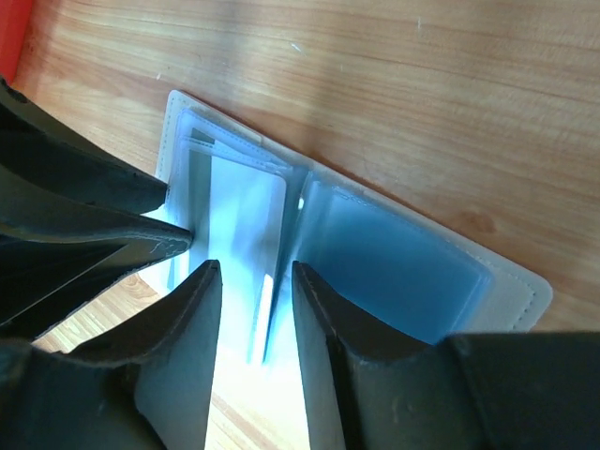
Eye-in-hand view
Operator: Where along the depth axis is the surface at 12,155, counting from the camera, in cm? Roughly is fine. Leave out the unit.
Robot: 12
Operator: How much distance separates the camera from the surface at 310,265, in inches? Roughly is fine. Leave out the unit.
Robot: 6
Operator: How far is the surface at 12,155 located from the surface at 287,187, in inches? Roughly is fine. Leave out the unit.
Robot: 4
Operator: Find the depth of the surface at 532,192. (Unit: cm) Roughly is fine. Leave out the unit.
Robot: 11
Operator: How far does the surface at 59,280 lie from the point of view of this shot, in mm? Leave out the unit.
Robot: 126
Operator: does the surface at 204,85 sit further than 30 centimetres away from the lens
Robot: No
